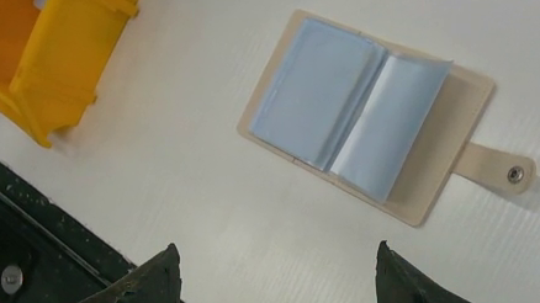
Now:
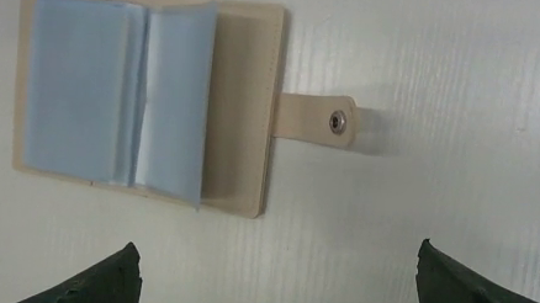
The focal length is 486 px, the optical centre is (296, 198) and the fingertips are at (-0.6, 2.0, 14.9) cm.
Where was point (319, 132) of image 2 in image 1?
[494, 178]
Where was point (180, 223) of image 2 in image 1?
[352, 212]
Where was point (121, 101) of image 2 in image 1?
[342, 109]
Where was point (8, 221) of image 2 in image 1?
[214, 167]
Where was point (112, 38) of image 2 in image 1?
[353, 63]
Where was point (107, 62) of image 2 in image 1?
[343, 79]
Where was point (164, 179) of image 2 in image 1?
[356, 175]
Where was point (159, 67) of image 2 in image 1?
[381, 94]
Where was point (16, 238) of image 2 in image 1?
[216, 182]
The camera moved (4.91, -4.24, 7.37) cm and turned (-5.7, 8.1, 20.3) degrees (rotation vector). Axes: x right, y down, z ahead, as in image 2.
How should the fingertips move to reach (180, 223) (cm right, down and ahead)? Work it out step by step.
Same point in image 1: (352, 212)
Lens distortion: small
Without the rotation = (352, 212) rotated by (5.7, -8.1, -20.3) degrees = (277, 156)
Disparity in x = 277 - 180 = 97 px
Pixels from centre = 277 - 296 = -19 px
Depth = (focal length * move right - pixels from centre * move ahead) / disparity = (486 * 4.91 - (-19) * 7.37) / 97 = (2386.26 - (-140.03)) / 97 = 2526.29 / 97 = 26.0 cm
Right of the camera = (x - centre x) * depth / focal length = (180 - 296) * 26.0 / 486 = -6.2 cm
Down from the camera = (y - centre y) * depth / focal length = (223 - 198) * 26.0 / 486 = 1.3 cm
From the fingertips = (right, down, depth) - fingertips = (-6.2, 1.3, 26.0) - (-0.6, 2.0, 14.9) = (-5.6, -0.7, 11.1) cm
Between the fingers? no
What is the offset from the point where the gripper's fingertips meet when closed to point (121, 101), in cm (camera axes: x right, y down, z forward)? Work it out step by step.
Same point in image 1: (342, 109)
Lens distortion: small
Without the rotation = (342, 109) rotated by (5.7, -8.1, -20.3) degrees = (232, 60)
Disparity in x = 232 - 121 = 111 px
Pixels from centre = 232 - 296 = -64 px
Depth = (focal length * move right - pixels from centre * move ahead) / disparity = (486 * 4.91 - (-64) * 7.37) / 111 = (2386.26 - (-471.68)) / 111 = 2857.94 / 111 = 25.7 cm
Right of the camera = (x - centre x) * depth / focal length = (121 - 296) * 25.7 / 486 = -9.3 cm
Down from the camera = (y - centre y) * depth / focal length = (101 - 198) * 25.7 / 486 = -5.1 cm
From the fingertips = (right, down, depth) - fingertips = (-9.3, -5.1, 25.7) - (-0.6, 2.0, 14.9) = (-8.7, -7.1, 10.8) cm
Between the fingers? no
